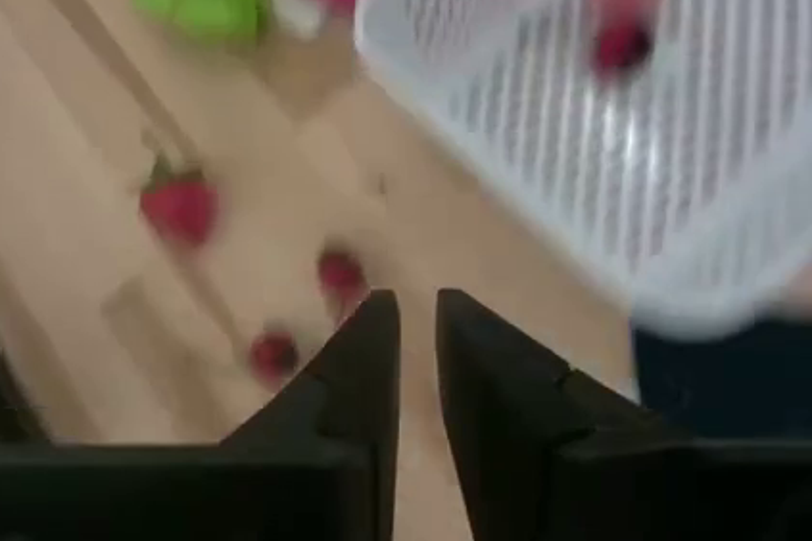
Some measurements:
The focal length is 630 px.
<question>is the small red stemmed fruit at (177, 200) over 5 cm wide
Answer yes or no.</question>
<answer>No</answer>
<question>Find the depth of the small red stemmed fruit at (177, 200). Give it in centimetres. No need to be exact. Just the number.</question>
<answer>28</answer>
